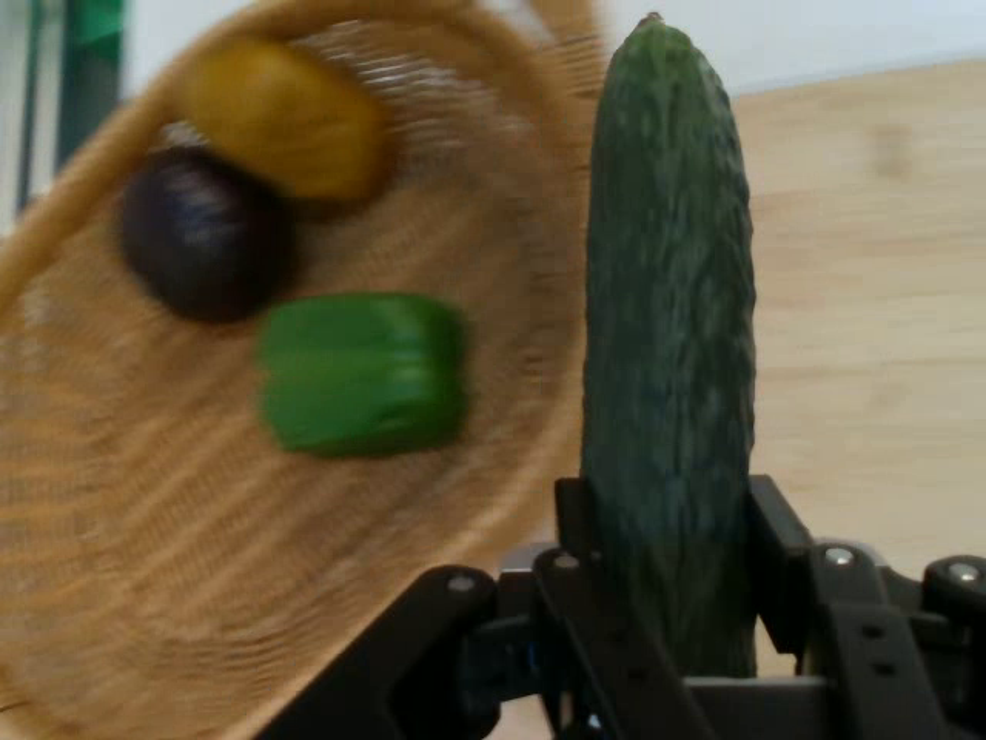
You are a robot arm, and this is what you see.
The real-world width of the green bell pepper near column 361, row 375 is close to 8 cm.
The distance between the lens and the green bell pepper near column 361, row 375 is 36 cm.
